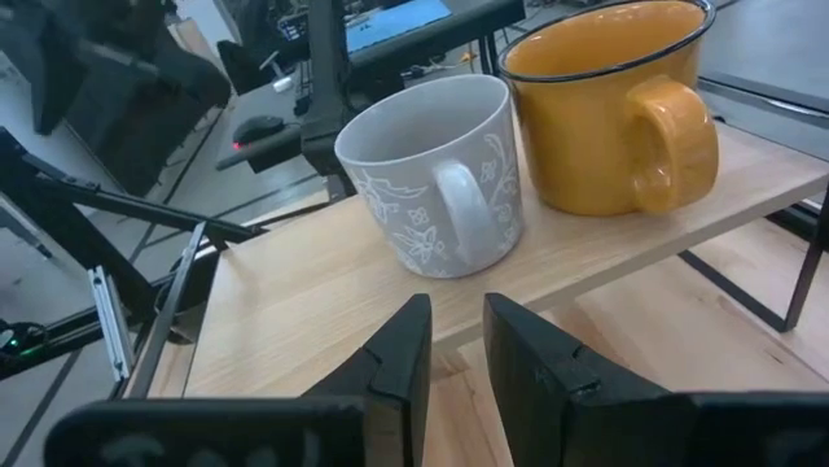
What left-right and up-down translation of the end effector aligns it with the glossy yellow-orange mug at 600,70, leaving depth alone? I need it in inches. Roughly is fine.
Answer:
Before approaching the glossy yellow-orange mug at 600,70, the arm must first move 3 inches to the right and 2 inches up.
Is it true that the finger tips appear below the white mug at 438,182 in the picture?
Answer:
Yes.
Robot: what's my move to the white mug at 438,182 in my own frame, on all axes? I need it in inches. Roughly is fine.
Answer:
Relative to the jaws and in their own frame, the white mug at 438,182 is 0 inches to the left, 1 inch up and 3 inches forward.
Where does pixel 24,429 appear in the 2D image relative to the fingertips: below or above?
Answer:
Pixel 24,429 appears below the fingertips in the 2D image.
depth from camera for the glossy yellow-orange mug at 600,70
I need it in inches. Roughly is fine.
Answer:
From the lens, the glossy yellow-orange mug at 600,70 is about 8 inches away.
